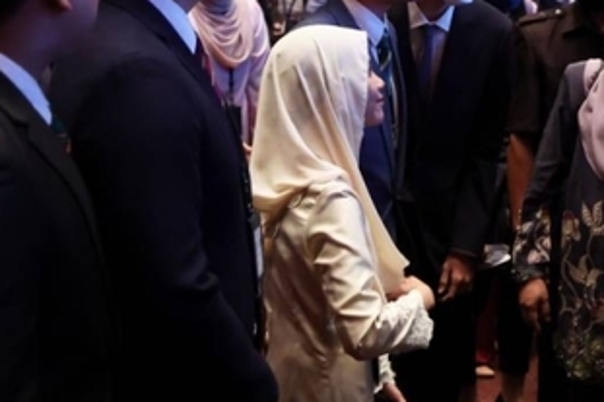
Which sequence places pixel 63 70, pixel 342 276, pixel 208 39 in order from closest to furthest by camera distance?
pixel 63 70
pixel 342 276
pixel 208 39

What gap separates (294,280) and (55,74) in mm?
675

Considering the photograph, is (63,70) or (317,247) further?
(317,247)

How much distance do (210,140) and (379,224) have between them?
2.02ft

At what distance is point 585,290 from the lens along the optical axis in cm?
255

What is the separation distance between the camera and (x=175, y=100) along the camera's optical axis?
64.3 inches

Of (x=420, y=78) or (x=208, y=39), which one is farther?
(x=208, y=39)

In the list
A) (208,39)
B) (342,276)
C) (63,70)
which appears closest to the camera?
(63,70)

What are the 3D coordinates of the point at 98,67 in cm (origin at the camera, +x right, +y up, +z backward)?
(-32, 21, -163)

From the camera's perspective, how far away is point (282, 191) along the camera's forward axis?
6.83 feet

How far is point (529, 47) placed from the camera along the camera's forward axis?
323cm

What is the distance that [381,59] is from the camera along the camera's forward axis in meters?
2.67

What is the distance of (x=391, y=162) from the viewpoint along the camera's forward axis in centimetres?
257

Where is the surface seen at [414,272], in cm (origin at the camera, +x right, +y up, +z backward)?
(32, -20, -289)

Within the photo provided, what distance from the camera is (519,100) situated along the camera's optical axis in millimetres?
3217

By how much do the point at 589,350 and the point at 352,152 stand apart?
0.87 m

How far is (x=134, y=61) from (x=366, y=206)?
686mm

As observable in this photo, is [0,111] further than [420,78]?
No

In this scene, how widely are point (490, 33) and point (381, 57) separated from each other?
1.48 feet

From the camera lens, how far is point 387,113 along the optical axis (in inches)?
101

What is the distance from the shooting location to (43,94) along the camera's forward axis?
1.64 m

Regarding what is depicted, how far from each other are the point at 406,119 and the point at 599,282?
711 mm

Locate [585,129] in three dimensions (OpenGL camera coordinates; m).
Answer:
(0.72, 0.18, -2.58)
